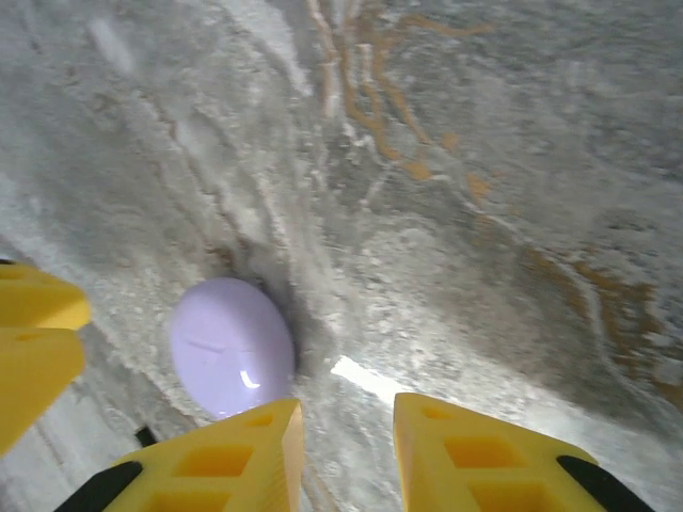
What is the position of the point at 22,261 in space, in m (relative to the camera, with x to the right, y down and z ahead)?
(-0.195, 0.003, 0.251)

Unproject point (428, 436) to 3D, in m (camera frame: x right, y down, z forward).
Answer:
(0.014, 0.030, 0.070)

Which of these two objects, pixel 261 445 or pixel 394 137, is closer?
pixel 261 445

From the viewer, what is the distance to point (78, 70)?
0.595ft

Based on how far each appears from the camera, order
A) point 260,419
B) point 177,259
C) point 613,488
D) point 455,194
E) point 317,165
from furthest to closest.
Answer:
point 177,259, point 317,165, point 455,194, point 260,419, point 613,488

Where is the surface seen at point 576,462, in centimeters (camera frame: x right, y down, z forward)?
(3.4, 3.0, 6.1)

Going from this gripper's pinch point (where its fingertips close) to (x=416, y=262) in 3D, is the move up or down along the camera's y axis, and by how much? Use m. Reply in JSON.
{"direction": "up", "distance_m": 0.034}

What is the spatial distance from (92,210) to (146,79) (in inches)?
2.94

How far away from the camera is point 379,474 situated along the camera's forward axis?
0.131 metres

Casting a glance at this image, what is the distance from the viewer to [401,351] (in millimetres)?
118

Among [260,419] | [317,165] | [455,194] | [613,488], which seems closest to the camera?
[613,488]

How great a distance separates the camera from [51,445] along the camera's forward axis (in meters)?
0.281

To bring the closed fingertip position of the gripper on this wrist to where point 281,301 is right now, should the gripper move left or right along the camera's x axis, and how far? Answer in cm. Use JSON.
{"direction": "left", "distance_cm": 2.2}

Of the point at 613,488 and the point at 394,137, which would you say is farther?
the point at 394,137

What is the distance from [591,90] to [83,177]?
206 mm

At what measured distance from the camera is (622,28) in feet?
0.258

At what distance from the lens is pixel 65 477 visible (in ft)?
0.911

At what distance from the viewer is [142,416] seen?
206 mm

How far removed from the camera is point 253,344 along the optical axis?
12.4 centimetres

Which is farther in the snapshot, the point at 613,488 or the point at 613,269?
the point at 613,269

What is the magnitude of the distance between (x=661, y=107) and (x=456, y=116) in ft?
0.129

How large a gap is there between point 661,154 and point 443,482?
0.072 metres

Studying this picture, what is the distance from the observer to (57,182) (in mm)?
210

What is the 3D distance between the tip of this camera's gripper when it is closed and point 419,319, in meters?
0.033

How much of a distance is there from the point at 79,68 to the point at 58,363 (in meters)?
0.129

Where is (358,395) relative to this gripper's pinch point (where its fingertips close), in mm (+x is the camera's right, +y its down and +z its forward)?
(4, 8, 36)

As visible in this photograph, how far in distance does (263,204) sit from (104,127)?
96 millimetres
